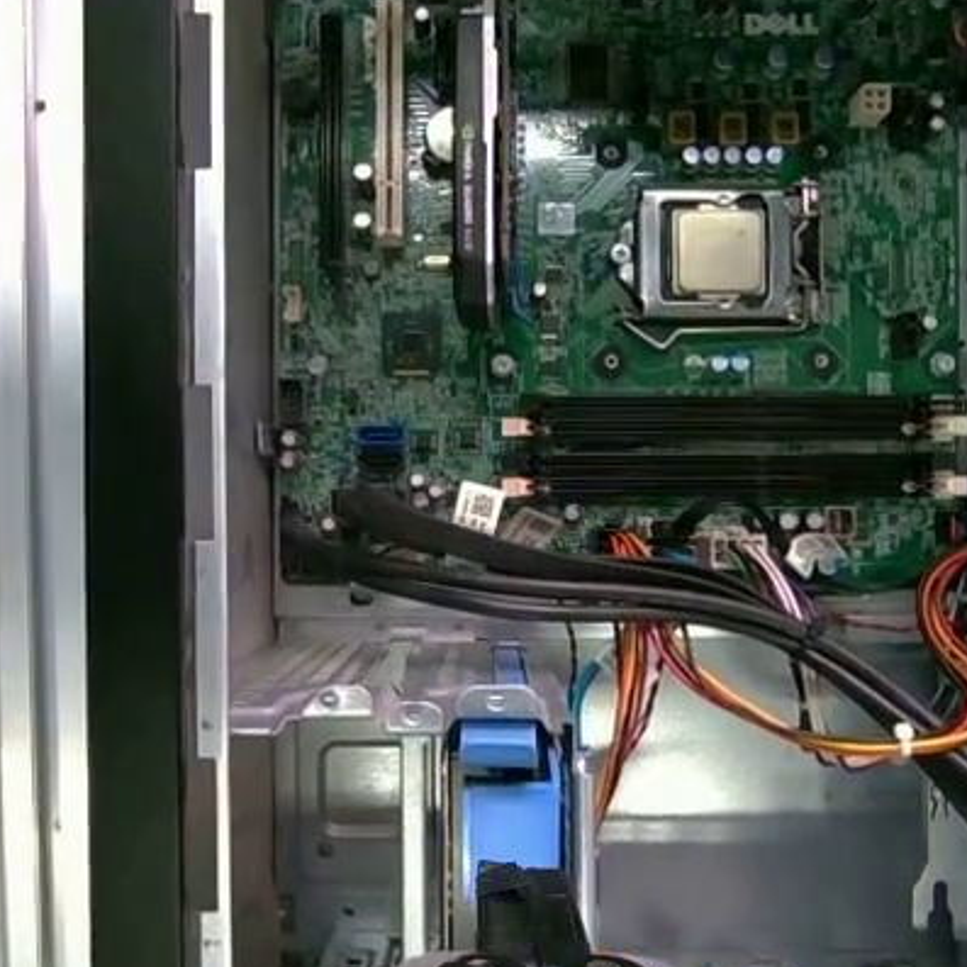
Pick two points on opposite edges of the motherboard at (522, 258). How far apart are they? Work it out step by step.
True size ~ 24.2 cm
Opposite edges: (281, 258), (958, 258)
Size in pixels = 958 - 281 = 677 px
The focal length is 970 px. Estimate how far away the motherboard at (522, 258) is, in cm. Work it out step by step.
Depth = focal length * true size / size in pixels = 970 * 24.2 / 677 = 34.7 cm
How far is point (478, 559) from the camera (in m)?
0.275
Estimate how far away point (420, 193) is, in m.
0.340
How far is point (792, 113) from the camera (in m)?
0.334
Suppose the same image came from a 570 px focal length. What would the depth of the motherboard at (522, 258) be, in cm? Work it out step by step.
Depth = focal length * true size / size in pixels = 570 * 24.2 / 677 = 20.4 cm
